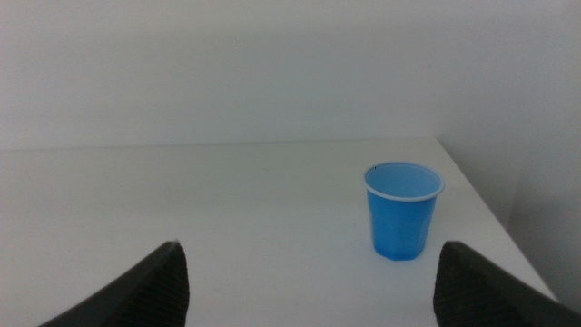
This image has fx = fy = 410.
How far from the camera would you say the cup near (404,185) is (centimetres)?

Depth: 39.7 centimetres.

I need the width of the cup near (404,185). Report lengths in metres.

Probably around 0.058 metres.

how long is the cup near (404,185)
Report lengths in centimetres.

Approximately 9.2 centimetres.

